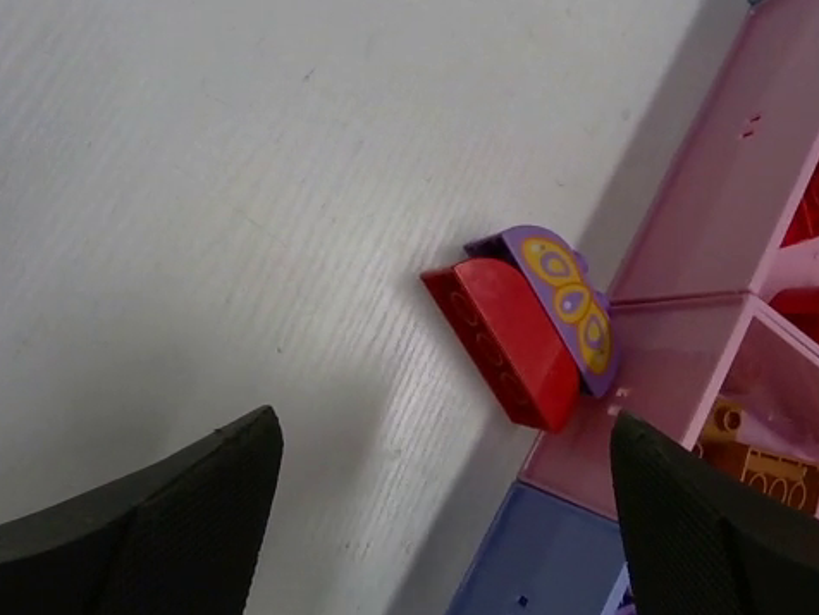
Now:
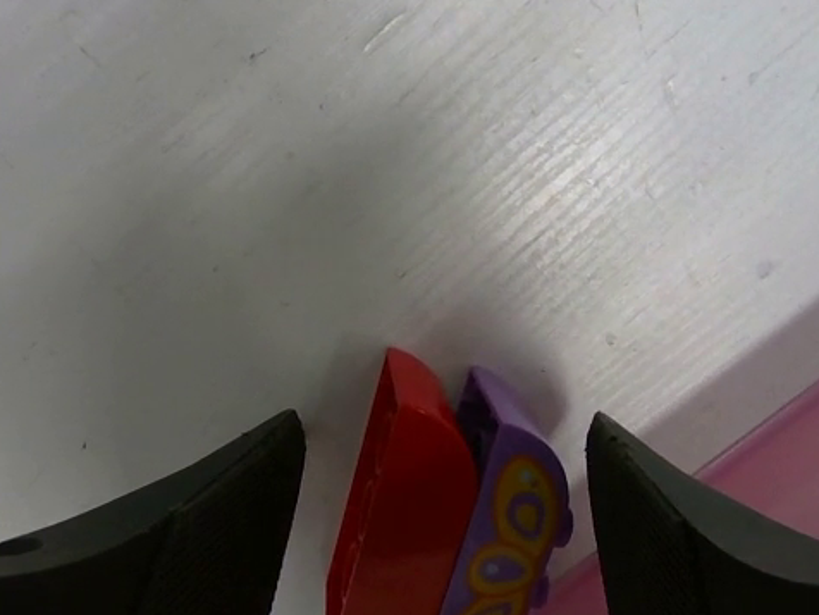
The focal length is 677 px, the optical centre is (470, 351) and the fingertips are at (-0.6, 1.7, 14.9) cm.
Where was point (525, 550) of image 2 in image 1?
[571, 282]
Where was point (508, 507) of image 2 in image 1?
[543, 268]
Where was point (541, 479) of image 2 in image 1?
[544, 243]
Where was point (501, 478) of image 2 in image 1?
[525, 258]
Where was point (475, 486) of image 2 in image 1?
[521, 275]
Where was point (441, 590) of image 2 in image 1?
[558, 338]
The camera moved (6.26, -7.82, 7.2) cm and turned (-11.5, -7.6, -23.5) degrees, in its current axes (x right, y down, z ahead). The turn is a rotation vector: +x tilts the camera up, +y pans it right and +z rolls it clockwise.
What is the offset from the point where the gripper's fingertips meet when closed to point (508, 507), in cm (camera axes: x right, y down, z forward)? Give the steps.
Match in image 1: (543, 268)
Lens distortion: small
Corrected for the turn = (543, 268) rotated by (11.5, 7.6, 23.5) degrees = (697, 183)
Disparity in y = 183 - 507 = -324 px
Pixels from centre = 183 - 351 = -168 px
Depth = (focal length × move down - pixels from centre × move ahead) / disparity = (677 × (-7.82) - (-168) × 7.2) / (-324) = (-5294.14 - (-1209.6)) / (-324) = -4084.54 / (-324) = 12.6 cm
Right of the camera = (x - centre x) × depth / focal length = (508 - 470) × 12.6 / 677 = 0.7 cm
Down from the camera = (y - centre y) × depth / focal length = (507 - 351) × 12.6 / 677 = 2.9 cm
From the fingertips = (right, down, depth) - fingertips = (0.7, 2.9, 12.6) - (-0.6, 1.7, 14.9) = (1.3, 1.2, -2.3) cm
If I closed now, would that point be between the fingertips? maybe
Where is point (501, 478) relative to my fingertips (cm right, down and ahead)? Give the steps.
Match in image 1: (525, 258)
Lens distortion: small
Corrected for the turn = (525, 258) rotated by (11.5, 7.6, 23.5) degrees = (683, 165)
Disparity in y = 165 - 478 = -313 px
Pixels from centre = 165 - 351 = -186 px
Depth = (focal length × move down - pixels from centre × move ahead) / disparity = (677 × (-7.82) - (-186) × 7.2) / (-313) = (-5294.14 - (-1339.2)) / (-313) = -3954.94 / (-313) = 12.6 cm
Right of the camera = (x - centre x) × depth / focal length = (501 - 470) × 12.6 / 677 = 0.6 cm
Down from the camera = (y - centre y) × depth / focal length = (478 - 351) × 12.6 / 677 = 2.4 cm
From the fingertips = (right, down, depth) - fingertips = (0.6, 2.4, 12.6) - (-0.6, 1.7, 14.9) = (1.2, 0.7, -2.3) cm
If I closed now, would that point be between the fingertips? maybe
